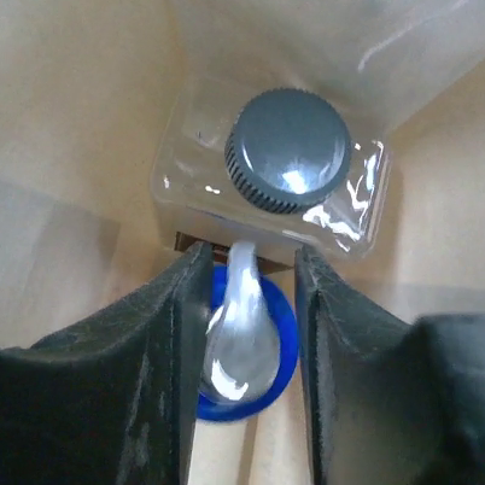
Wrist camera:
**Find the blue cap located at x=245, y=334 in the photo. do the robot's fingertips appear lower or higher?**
higher

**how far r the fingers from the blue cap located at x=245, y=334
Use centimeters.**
around 2.7 cm

